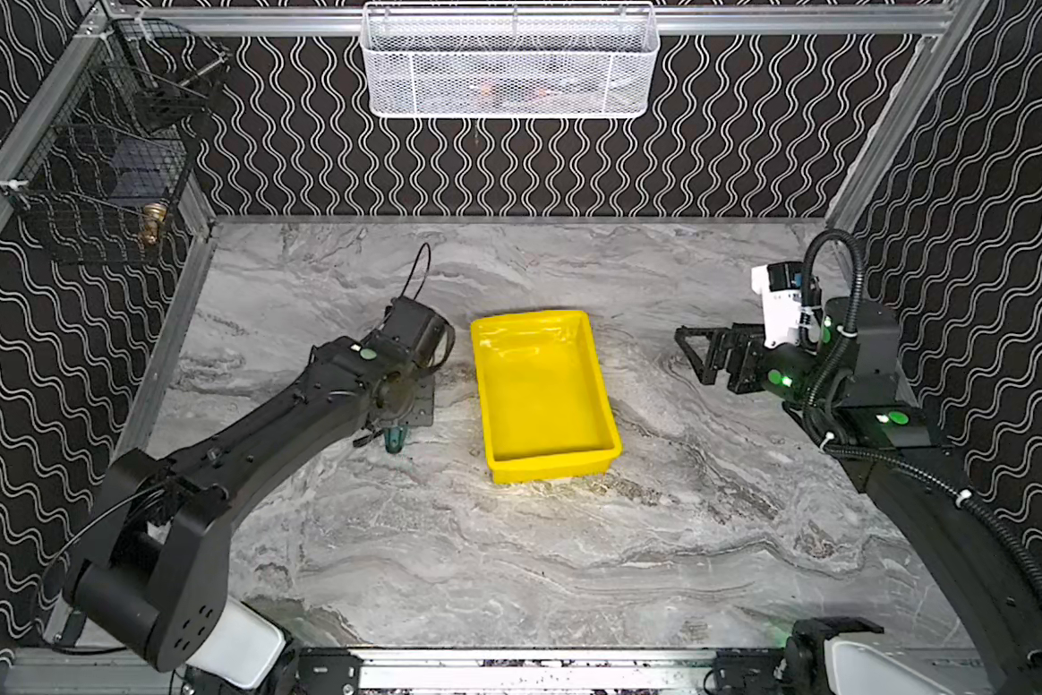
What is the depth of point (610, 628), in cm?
80.6
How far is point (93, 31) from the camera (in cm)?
90.9
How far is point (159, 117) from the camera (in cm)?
93.8
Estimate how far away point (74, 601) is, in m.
0.457
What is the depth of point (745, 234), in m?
1.213
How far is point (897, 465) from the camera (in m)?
0.545
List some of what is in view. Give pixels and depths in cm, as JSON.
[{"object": "aluminium horizontal back rail", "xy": [122, 21], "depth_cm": 92.6}, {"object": "black wire basket", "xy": [112, 159], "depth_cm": 93.0}]
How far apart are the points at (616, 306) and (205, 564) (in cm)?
79.3
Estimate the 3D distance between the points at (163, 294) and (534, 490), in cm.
71.1
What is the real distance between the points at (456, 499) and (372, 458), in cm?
13.3
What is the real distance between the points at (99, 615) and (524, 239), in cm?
88.8
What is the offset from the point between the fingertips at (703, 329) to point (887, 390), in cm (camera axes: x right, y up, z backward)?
10.7, -4.6, 19.6
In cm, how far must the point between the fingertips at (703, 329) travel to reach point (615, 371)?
24.0
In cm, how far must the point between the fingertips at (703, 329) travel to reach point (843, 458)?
25.3
